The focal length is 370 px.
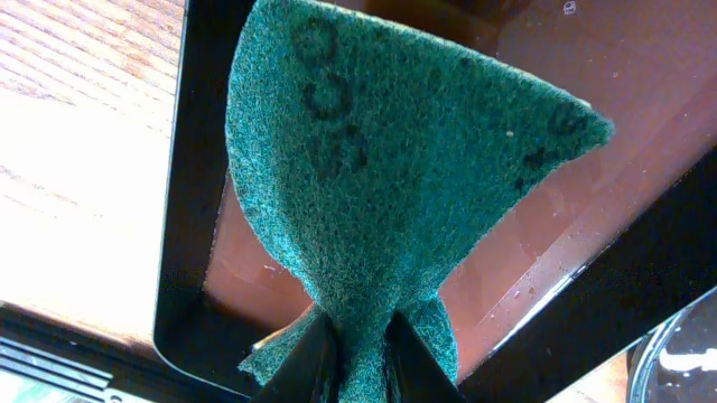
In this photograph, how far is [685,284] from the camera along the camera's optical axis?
0.416 ft

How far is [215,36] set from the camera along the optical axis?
0.12 m

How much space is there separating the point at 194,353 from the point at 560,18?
236 millimetres

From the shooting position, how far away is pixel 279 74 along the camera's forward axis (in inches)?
3.04

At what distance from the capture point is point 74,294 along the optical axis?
0.25 m

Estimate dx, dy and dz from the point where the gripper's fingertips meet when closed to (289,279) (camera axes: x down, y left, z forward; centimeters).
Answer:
(0.9, 3.9, 10.7)

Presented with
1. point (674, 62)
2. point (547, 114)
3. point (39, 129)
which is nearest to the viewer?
point (547, 114)

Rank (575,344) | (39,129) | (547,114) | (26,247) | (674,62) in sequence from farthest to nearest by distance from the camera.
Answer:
(26,247) > (39,129) > (575,344) > (674,62) > (547,114)

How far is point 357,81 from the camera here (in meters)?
0.07

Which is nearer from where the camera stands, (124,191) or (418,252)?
(418,252)

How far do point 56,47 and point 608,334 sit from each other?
0.854 ft

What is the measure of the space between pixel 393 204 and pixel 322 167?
1.7 centimetres

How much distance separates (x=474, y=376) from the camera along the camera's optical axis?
0.22 meters

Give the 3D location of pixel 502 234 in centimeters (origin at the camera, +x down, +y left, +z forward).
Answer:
(1.5, -6.5, 16.7)

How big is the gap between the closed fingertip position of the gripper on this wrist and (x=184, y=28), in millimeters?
97

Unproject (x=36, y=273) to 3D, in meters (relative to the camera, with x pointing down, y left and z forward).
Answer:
(0.049, 0.222, 0.246)

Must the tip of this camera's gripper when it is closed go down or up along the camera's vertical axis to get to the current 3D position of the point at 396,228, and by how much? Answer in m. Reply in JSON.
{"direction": "up", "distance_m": 0.028}

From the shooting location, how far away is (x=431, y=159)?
7.5cm

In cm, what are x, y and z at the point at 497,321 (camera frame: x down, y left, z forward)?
(6.5, -7.4, 19.7)

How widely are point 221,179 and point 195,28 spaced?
0.255 feet

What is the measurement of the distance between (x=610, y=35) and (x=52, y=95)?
0.23 m

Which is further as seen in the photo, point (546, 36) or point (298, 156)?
point (546, 36)

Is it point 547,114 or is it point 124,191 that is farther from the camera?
point 124,191

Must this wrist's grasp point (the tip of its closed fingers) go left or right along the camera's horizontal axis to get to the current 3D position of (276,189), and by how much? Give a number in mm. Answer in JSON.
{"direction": "left", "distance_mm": 19}

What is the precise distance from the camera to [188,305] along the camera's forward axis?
8.15 inches

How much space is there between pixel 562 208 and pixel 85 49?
0.703 feet

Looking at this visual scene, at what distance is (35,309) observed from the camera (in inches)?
10.67
